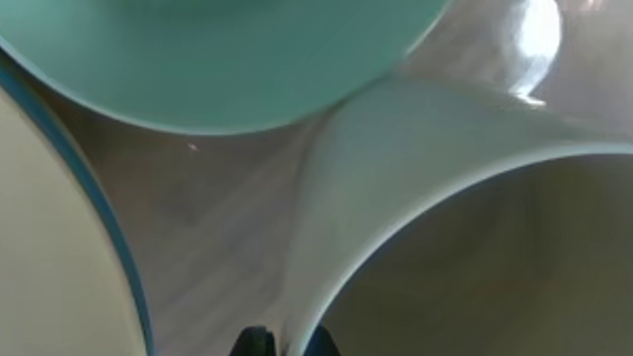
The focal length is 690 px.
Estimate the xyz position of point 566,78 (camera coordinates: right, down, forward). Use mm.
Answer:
(94, -38, 258)

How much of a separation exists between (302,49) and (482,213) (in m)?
0.067

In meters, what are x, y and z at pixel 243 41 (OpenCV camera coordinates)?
(-0.018, -0.034, 0.164)

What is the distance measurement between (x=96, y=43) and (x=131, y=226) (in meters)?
0.074

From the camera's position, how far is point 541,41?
248 millimetres

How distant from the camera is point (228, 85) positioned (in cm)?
15.0

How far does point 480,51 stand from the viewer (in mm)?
239

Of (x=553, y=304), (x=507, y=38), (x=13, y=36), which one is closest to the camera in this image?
(x=13, y=36)

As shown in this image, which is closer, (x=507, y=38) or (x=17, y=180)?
(x=17, y=180)

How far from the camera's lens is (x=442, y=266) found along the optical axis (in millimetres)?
188

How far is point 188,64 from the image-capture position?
15.7cm

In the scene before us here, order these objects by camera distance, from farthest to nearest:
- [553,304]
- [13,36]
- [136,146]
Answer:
[136,146] → [553,304] → [13,36]

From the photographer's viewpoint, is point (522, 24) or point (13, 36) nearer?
point (13, 36)

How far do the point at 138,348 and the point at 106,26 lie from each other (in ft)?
0.243

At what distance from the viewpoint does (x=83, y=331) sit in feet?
0.486

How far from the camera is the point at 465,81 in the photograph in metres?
0.240

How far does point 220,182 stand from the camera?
21.5 centimetres

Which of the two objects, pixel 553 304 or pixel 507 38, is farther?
pixel 507 38

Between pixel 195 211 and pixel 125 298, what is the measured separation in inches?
3.10

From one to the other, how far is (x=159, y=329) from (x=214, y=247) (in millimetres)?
32

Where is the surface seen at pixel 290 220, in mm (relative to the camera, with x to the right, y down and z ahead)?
(-9, 14, 229)

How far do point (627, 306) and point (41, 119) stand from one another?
4.85 inches

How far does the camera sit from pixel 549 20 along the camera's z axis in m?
0.247
